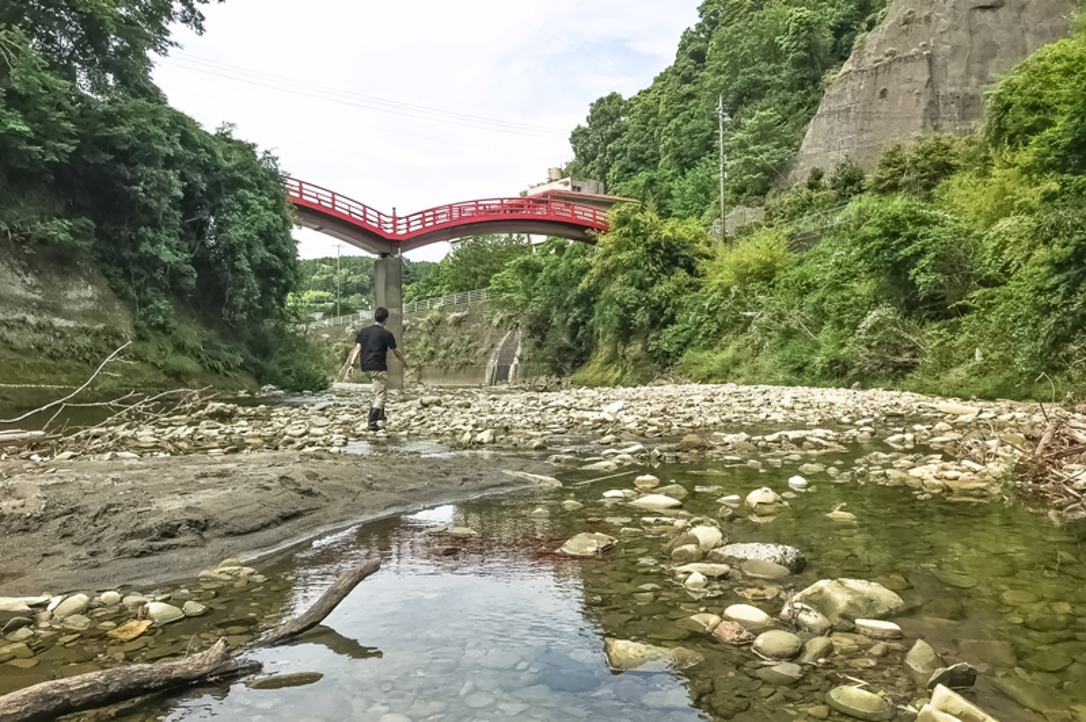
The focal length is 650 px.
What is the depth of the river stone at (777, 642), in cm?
222.3
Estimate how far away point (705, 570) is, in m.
3.037
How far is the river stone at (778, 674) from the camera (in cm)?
208.4
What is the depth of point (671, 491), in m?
4.742
